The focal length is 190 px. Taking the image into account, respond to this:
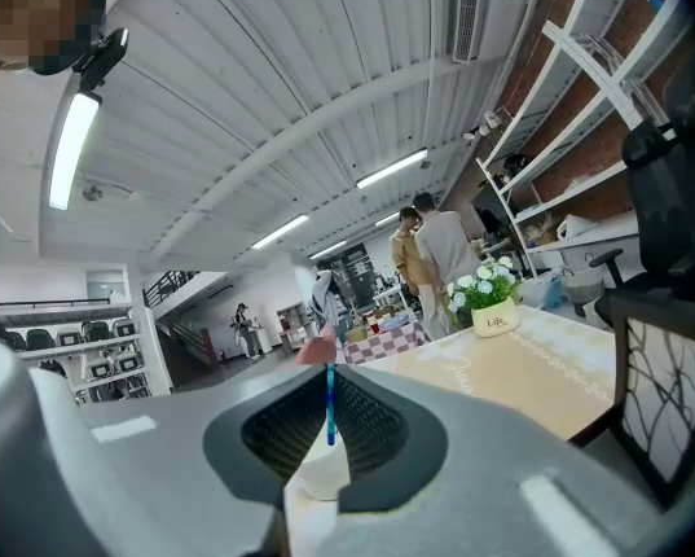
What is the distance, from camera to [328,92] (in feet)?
4.814

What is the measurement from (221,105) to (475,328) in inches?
89.37

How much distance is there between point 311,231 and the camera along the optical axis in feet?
14.553

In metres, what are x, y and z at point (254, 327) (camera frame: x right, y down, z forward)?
(-2.243, 1.199, 4.376)

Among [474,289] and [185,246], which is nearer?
[474,289]

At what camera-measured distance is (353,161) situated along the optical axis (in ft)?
9.104

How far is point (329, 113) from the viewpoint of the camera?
1590 millimetres

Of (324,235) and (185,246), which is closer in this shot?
(185,246)

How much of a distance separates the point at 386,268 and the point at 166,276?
20.159 feet

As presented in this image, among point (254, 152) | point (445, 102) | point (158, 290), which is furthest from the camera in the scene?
point (158, 290)

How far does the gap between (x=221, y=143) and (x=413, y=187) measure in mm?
4209

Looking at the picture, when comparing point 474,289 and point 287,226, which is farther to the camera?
point 287,226

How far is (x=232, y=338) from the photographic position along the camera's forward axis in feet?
14.744

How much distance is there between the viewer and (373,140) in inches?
96.23

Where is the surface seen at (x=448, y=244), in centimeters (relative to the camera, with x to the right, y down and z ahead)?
(80.6, -26.6, 145.7)

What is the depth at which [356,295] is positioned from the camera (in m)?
4.615

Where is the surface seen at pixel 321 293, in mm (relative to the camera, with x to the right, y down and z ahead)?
(-275, 160, 2057)

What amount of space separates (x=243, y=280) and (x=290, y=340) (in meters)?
1.868

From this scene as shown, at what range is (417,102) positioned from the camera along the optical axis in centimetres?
193.6

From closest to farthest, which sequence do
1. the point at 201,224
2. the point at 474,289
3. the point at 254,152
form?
the point at 474,289, the point at 254,152, the point at 201,224

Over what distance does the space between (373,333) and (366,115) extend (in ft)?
8.027

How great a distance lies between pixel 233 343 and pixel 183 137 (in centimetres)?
469.6

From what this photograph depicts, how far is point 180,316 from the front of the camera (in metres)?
4.589
